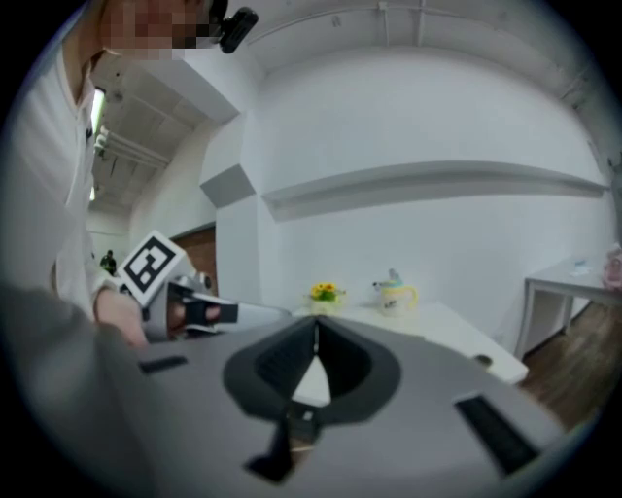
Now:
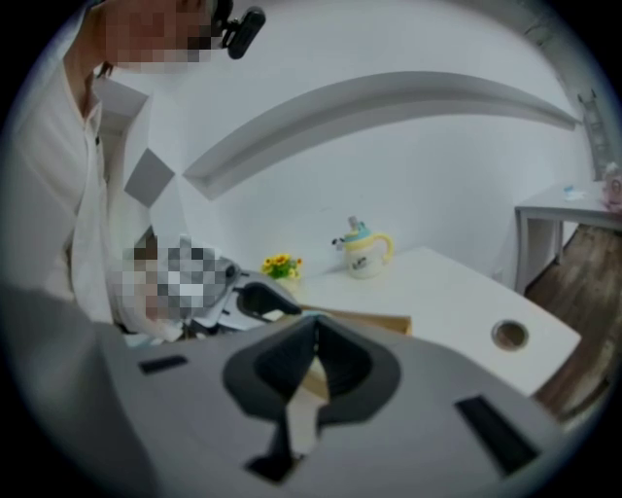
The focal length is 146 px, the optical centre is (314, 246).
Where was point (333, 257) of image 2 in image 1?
[371, 295]
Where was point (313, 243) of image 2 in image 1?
[354, 280]
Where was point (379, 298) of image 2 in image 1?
[402, 332]
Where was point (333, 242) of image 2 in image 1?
[374, 284]
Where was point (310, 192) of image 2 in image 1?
[362, 240]
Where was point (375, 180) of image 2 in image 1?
[413, 242]
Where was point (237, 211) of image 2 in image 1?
[298, 238]
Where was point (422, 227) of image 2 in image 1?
[442, 285]
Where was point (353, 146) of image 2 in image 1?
[402, 212]
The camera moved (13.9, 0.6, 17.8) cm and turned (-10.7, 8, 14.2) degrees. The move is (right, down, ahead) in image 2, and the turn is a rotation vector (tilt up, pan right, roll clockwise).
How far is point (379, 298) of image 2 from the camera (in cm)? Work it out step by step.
Same point in image 1: (402, 332)
Lens distortion: too large to triangulate
Depth: about 36.0 cm
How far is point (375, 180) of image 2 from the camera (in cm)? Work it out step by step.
Same point in image 1: (413, 242)
Lens distortion: too large to triangulate
Depth: about 55.4 cm
